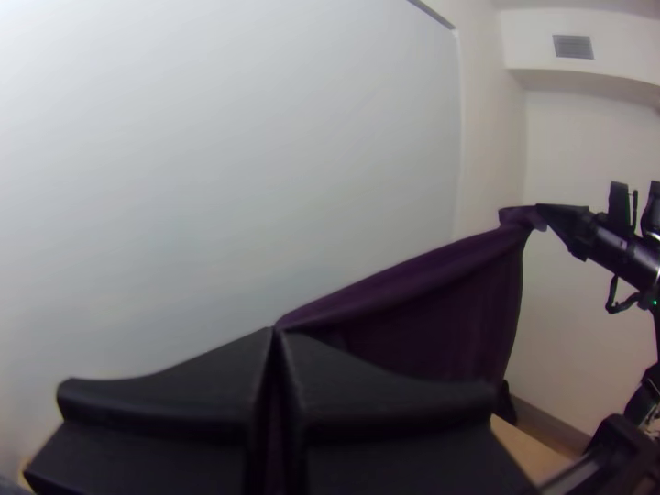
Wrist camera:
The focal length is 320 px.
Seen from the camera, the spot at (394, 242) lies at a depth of 74.5 cm.
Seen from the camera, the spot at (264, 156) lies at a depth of 51.9 cm.
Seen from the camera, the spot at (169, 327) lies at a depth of 47.8 cm.
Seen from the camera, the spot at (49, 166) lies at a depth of 31.5 cm.
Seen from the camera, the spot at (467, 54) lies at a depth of 81.6 cm.
